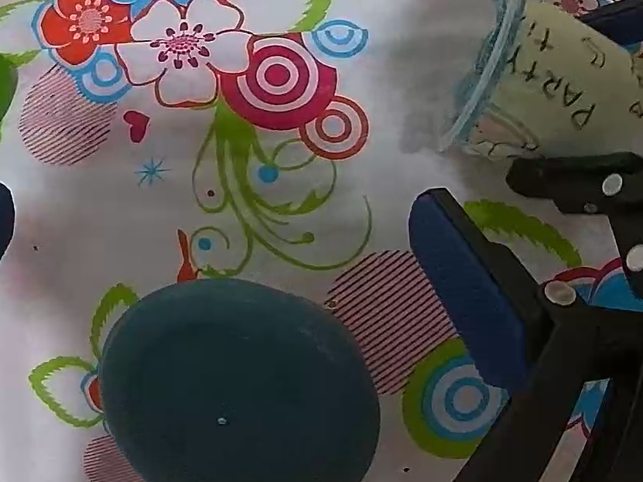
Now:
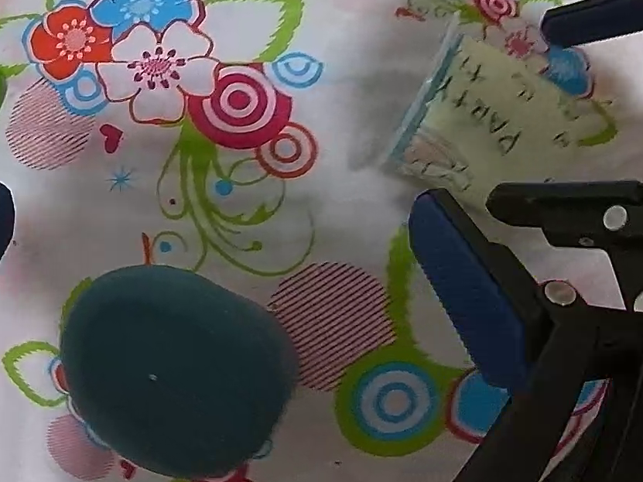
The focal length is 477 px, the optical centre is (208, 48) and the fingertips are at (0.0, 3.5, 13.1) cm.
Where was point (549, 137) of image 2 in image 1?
[624, 108]
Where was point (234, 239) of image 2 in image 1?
[282, 231]
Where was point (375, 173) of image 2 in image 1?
[434, 150]
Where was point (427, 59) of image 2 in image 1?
[479, 22]
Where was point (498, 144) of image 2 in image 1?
[572, 119]
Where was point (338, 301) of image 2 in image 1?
[402, 293]
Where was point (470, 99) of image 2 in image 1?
[541, 70]
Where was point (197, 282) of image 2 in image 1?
[240, 285]
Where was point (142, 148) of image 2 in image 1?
[172, 135]
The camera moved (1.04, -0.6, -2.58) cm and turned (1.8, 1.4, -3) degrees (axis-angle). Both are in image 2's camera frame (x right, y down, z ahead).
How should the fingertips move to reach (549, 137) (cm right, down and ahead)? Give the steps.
In image 1: (624, 108)
Lens distortion: too large to triangulate
Depth by eye ~ 14.4 cm
Right of the camera ~ 12.9 cm
Down from the camera ~ 3.4 cm
Offset = (right, down, depth) - fingertips = (12.9, 3.4, 14.4) - (0.0, 3.5, 13.1) = (12.9, -0.1, 1.3) cm
Between the fingers? no
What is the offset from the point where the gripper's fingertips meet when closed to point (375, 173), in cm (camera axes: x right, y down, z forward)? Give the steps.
In image 1: (434, 150)
Lens distortion: too large to triangulate
Depth by eye ~ 21.4 cm
Right of the camera ~ 8.0 cm
Down from the camera ~ 6.0 cm
Offset = (right, down, depth) - fingertips = (8.0, 6.0, 21.4) - (0.0, 3.5, 13.1) = (8.0, 2.5, 8.3) cm
Between the fingers? no
